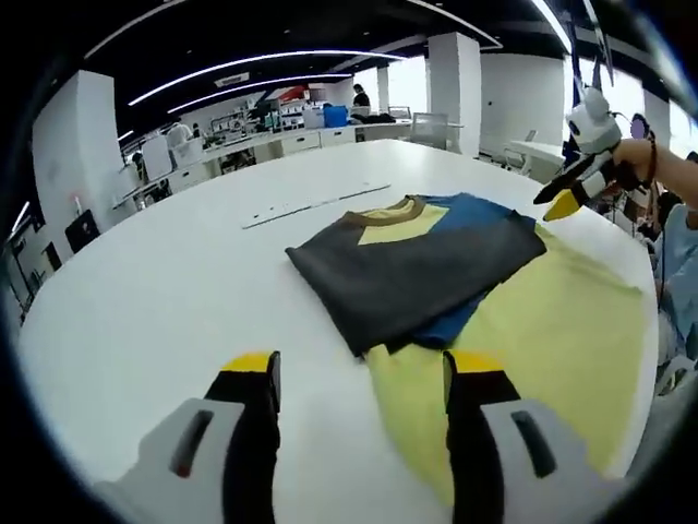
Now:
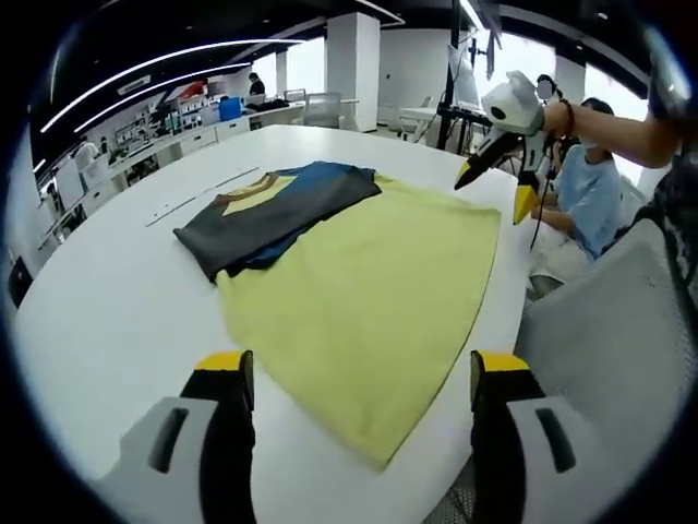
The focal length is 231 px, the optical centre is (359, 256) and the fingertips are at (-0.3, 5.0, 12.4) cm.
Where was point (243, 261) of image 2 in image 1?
[410, 334]
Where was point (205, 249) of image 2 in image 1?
[338, 293]
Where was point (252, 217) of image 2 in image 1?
[406, 258]
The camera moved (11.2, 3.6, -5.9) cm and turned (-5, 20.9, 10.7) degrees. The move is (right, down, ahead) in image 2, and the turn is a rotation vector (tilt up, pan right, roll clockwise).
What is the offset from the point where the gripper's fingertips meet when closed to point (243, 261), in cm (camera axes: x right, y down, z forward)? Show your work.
Same point in image 1: (410, 334)
Lens distortion: too large to triangulate
Depth ~ 23.0 cm
Right of the camera ~ -12.6 cm
Down from the camera ~ 0.5 cm
Offset = (right, down, depth) - fingertips = (-12.6, 0.5, 23.0) - (-0.3, 5.0, 12.4) = (-12.3, -4.5, 10.6) cm
Would the fingertips close on that exact spot? no
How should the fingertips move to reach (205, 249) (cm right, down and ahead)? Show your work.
Same point in image 1: (338, 293)
Lens distortion: too large to triangulate
Depth ~ 23.9 cm
Right of the camera ~ -19.0 cm
Down from the camera ~ -0.9 cm
Offset = (right, down, depth) - fingertips = (-19.0, -0.9, 23.9) - (-0.3, 5.0, 12.4) = (-18.7, -5.9, 11.5) cm
Would the fingertips close on that exact spot? no
